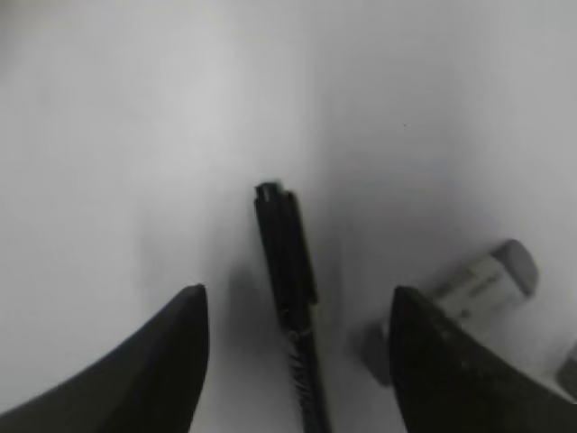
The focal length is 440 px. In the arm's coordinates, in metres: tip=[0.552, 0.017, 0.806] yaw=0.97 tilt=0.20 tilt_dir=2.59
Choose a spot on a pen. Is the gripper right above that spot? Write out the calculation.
Pen: at (291, 297)
Spot straight below the gripper: (297, 290)
Gap right in the picture ≈ -0.002 m
Gap up in the picture ≈ -0.003 m
Picture right, in the arm's axes = (cos(yaw), sin(yaw)) = (cos(0.97), sin(0.97)) = (0.565, 0.825)
Picture up, in the arm's axes = (-sin(yaw), cos(yaw)) = (-0.825, 0.565)
Move = gap right · picture right + gap up · picture up = -0.002 · (0.565, 0.825) + (-0.003) · (-0.825, 0.565) = (0.001, -0.003) m
Goal = tip + move = (0.552, 0.017) + (0.001, -0.003) = (0.553, 0.014) m
Distance to move = √(0.001² + (-0.003)²) = 0.003 m
Lined up (within 0.02 m)? 0.003 < 0.02, so yes
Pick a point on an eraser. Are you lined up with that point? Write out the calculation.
Eraser: at (483, 281)
Spot straight below the gripper: (297, 290)
Gap right in the picture ≈ 0.064 m
Gap up in the picture ≈ 0.002 m
Picture right, in the arm's axes = (cos(yaw), sin(yaw)) = (cos(0.97), sin(0.97)) = (0.565, 0.825)
Picture up, in the arm's axes = (-sin(yaw), cos(yaw)) = (-0.825, 0.565)
Move = gap right · picture right + gap up · picture up = 0.064 · (0.565, 0.825) + 0.002 · (-0.825, 0.565) = (0.035, 0.054) m
Goal = tip + move = (0.552, 0.017) + (0.035, 0.054) = (0.587, 0.071) m
Distance to move = √(0.035² + 0.054²) = 0.064 m
Lined up (within 0.02 m)? 0.064 ≥ 0.02, so no
